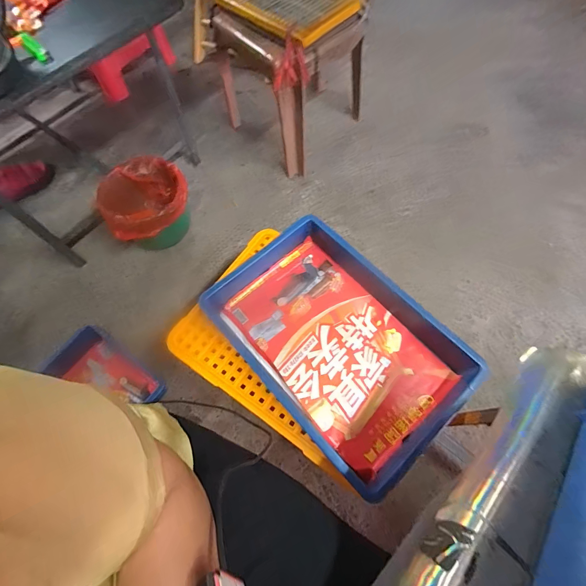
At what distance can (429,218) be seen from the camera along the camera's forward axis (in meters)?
1.055

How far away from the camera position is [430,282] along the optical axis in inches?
38.41

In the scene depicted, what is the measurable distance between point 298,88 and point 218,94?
658 mm

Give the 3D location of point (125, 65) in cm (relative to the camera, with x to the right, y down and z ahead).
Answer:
(-67.4, -91.4, 127.3)

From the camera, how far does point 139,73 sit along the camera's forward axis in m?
1.351

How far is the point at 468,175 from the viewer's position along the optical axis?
44.53 inches

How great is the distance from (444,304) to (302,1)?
3.082 feet

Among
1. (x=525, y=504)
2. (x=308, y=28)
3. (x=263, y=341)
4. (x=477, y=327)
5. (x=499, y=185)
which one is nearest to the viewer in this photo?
(x=525, y=504)

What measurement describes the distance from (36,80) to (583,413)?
91.3 centimetres

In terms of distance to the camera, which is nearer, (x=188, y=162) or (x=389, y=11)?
(x=188, y=162)

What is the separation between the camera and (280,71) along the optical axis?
820 mm

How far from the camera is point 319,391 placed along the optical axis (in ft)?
1.882

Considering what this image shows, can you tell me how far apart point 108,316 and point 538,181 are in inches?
58.55

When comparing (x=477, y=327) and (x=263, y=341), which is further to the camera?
(x=477, y=327)

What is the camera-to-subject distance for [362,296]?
25.38 inches

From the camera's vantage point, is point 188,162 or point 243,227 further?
point 188,162

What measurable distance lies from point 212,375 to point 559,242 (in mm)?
1119

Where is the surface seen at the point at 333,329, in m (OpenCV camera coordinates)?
(0.079, 0.072, 0.620)

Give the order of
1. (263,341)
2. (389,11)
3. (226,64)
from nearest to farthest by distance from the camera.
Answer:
1. (263,341)
2. (226,64)
3. (389,11)

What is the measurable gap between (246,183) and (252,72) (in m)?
0.583

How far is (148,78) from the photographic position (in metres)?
1.283

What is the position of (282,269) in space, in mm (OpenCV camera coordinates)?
(-22, -51, 676)

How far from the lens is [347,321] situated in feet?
2.060
